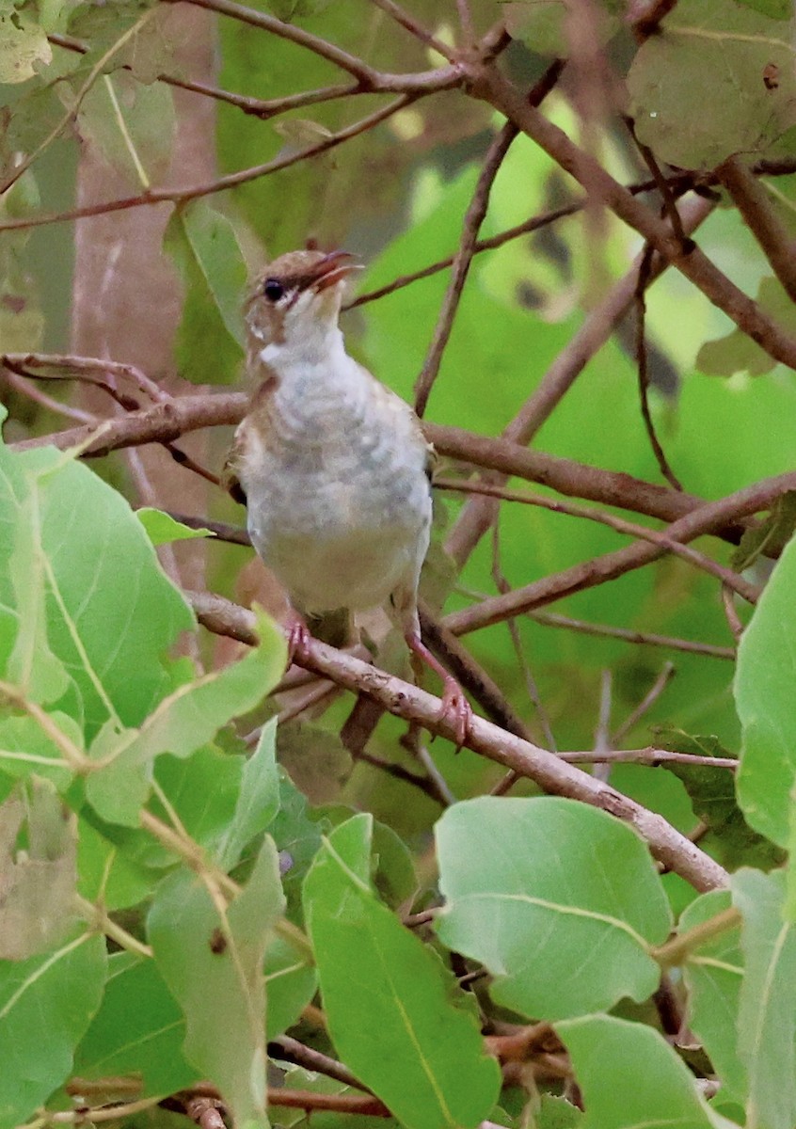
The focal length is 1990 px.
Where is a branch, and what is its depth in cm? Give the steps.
Location: (445, 442)
Opposite edges: (16, 442), (739, 527)
Size in the image = √((739 - 16)² + (527 - 442)²) = 728 px
Real size ≈ 22.5 cm
Depth = focal length · real size / size in the image = 1990 · 22.5 / 728 = 61.5 cm
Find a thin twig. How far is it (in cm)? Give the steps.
Location: (613, 524)
Opposite edges: (437, 479), (760, 589)
Size in the image = √((760 - 437)² + (589 - 479)²) = 341 px
Real size ≈ 10.2 cm
Depth = focal length · real size / size in the image = 1990 · 10.2 / 341 = 59.5 cm
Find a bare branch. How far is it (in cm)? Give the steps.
Location: (481, 741)
Opposite edges: (192, 593), (724, 873)
Size in the image = √((724 - 192)² + (873 - 593)²) = 601 px
Real size ≈ 14.5 cm
Depth = focal length · real size / size in the image = 1990 · 14.5 / 601 = 48.0 cm
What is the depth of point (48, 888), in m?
0.366
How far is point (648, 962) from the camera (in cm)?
36.9
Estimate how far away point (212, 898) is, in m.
0.369
